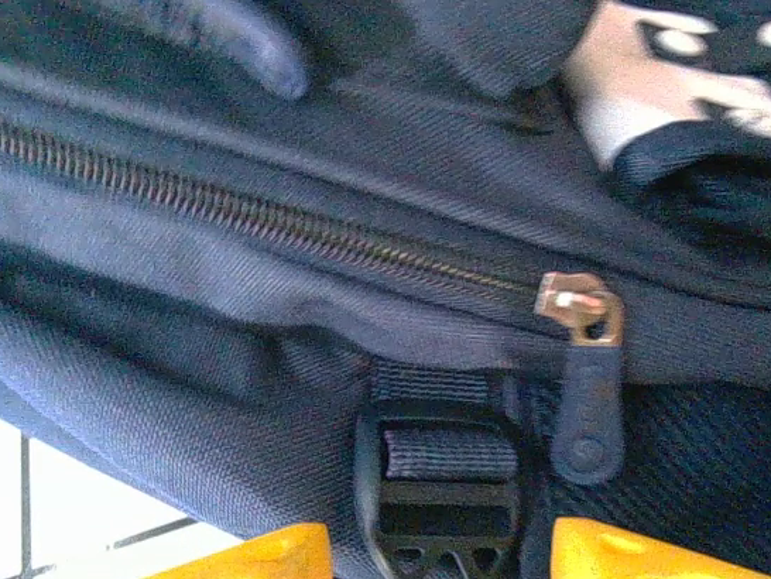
Operator: Suppose the black buckle near x=438, y=493 stays put and the brass-coloured slider near x=586, y=314 is blown away from it. Would the brass-coloured slider near x=586, y=314 drift to the right in the photo?
Robot: yes
Operator: If the image were cropped to keep only x >= width / 2, would the brass-coloured slider near x=586, y=314 be cut out?
Robot: no
